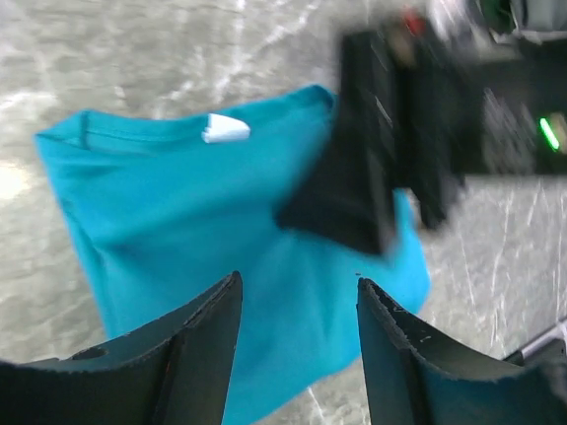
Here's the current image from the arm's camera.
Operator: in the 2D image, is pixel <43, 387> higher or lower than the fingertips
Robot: Lower.
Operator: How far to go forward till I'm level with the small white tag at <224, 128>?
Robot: Roughly 13.3 cm.
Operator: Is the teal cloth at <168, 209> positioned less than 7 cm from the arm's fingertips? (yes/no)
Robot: no
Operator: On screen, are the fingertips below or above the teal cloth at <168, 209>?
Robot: Below.
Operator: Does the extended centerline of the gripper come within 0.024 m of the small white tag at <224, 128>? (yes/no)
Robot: no
